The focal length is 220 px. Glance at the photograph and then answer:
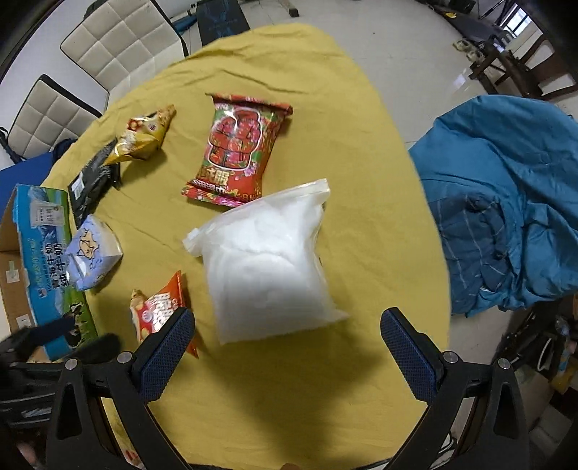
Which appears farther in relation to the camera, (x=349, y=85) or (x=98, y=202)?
(x=98, y=202)

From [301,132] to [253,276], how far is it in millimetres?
131

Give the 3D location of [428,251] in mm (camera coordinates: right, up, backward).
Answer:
(128, -4, -175)

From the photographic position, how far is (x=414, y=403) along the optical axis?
0.178m

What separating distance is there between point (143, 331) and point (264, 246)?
0.468 ft

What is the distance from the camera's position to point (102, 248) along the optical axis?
0.627ft

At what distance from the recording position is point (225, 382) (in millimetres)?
198

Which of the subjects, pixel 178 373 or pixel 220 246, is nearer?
pixel 220 246

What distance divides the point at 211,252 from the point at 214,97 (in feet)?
0.467

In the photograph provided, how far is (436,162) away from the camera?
412 mm

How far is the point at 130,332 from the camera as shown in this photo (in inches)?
8.30

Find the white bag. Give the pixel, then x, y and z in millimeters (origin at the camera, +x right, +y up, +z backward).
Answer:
(271,263), at (-11, -11, -151)

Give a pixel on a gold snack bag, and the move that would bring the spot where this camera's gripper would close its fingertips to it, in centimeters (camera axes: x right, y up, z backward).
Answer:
[144, 135], offset (-15.1, 15.2, -4.8)

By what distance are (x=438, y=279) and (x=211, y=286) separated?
0.199m

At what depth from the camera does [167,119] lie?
19.2cm

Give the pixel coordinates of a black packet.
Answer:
(92, 180)

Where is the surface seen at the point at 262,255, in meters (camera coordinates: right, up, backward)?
(-0.017, -0.006, -0.153)

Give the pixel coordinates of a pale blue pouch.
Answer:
(94, 253)

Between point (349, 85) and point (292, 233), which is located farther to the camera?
point (349, 85)

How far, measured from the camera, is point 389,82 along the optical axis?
2.765 feet

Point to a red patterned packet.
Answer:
[237, 150]

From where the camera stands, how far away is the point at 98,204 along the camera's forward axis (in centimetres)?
21.5
